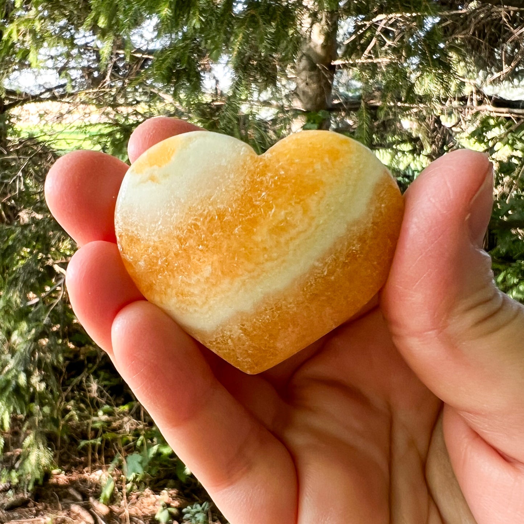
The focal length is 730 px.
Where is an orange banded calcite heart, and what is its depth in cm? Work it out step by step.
Position in the image: (258, 238)
Edges: (117, 238), (396, 238)
Size in the image = 396 - 117 = 279 px
Actual size ≈ 6.3 cm
Distance from the camera = focal length × actual size / size in the image = 730 × 6.3 / 279 = 16.5 cm
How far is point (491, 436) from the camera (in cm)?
17.1
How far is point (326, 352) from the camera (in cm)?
19.9
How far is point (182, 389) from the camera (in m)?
0.166
